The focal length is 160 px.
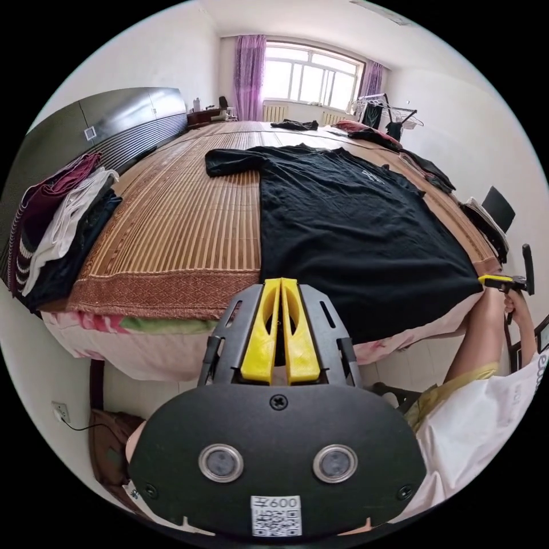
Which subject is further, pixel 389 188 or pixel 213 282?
pixel 389 188

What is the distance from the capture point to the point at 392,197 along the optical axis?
442 mm

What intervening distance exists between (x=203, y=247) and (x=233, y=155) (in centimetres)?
46.2

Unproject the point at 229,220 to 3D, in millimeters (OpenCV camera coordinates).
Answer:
(-97, -119, 302)

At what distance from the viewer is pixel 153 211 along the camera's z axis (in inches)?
12.13

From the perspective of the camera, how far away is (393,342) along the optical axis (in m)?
0.265

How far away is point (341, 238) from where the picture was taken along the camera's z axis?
29.6 cm

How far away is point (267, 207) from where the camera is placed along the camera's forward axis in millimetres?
325

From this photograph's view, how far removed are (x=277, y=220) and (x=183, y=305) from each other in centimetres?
22.5

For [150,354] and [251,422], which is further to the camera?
[150,354]

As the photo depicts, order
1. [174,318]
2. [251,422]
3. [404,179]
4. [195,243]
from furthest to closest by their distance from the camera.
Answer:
1. [404,179]
2. [195,243]
3. [174,318]
4. [251,422]

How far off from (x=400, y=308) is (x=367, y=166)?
0.776 m

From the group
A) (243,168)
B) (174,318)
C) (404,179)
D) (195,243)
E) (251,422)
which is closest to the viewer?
(251,422)

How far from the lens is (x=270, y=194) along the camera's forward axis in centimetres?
35.2

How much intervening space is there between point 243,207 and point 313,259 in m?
0.197

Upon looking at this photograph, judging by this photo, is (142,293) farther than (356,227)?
No

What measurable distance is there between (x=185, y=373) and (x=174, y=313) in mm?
124

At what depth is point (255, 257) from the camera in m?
0.257

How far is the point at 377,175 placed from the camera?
564 mm

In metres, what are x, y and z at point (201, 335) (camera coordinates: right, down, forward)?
(-0.103, 0.076, 0.197)

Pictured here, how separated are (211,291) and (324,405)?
0.669 ft

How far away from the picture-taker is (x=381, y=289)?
0.235 metres

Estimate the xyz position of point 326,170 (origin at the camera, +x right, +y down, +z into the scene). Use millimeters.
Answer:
(176, -392, 483)
